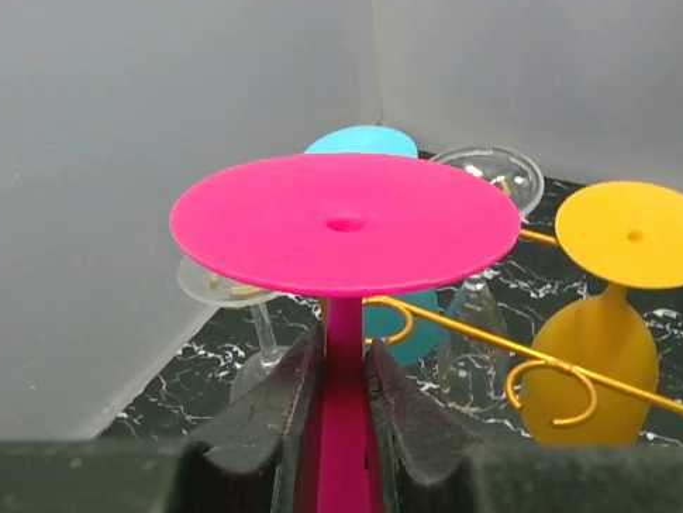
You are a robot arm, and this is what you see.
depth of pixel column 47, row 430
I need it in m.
0.591

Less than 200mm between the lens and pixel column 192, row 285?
No.

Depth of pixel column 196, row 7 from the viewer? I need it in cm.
63.2

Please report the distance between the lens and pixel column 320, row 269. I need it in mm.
104

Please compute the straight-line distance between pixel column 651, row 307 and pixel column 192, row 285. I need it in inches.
22.7

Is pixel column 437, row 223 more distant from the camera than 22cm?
No.

